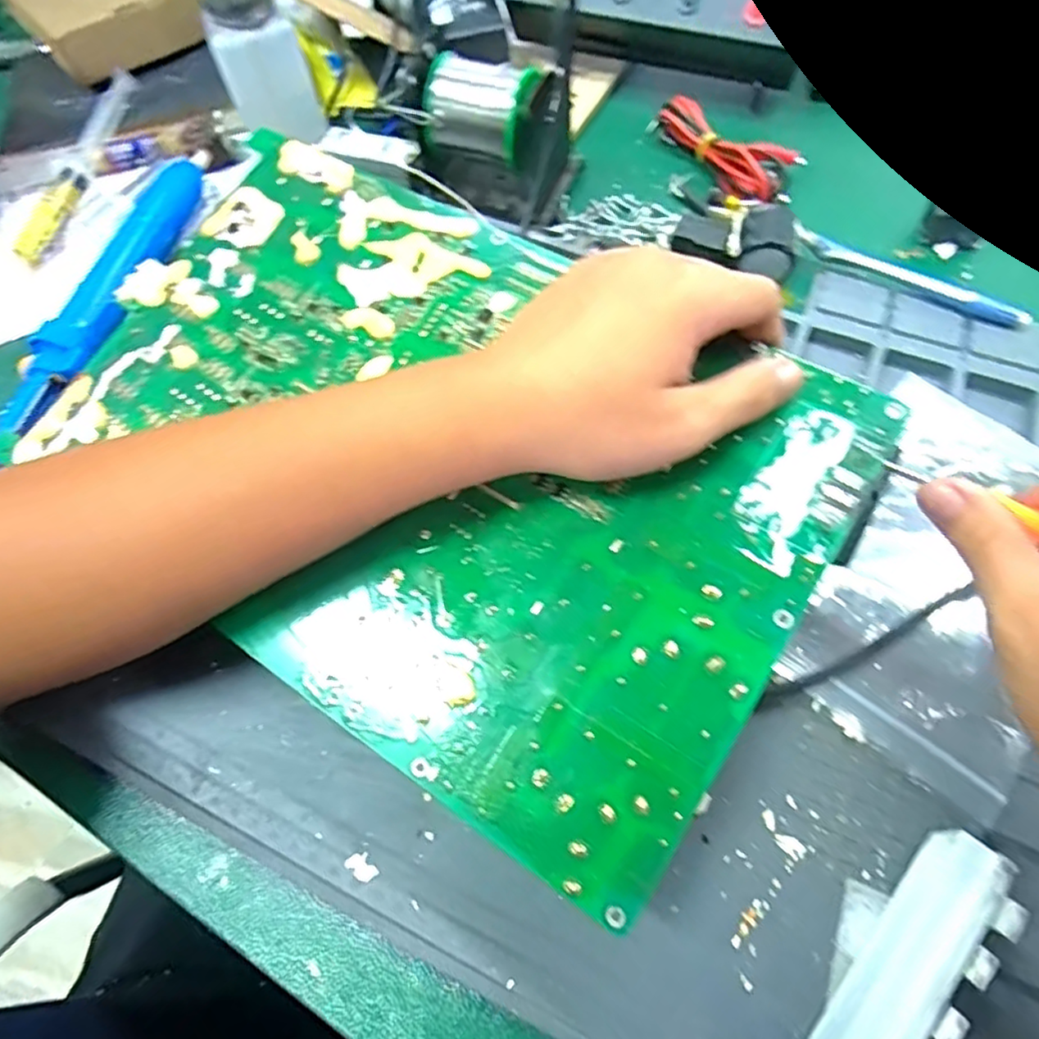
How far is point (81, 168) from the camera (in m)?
0.399
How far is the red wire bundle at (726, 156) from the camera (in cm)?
39.3
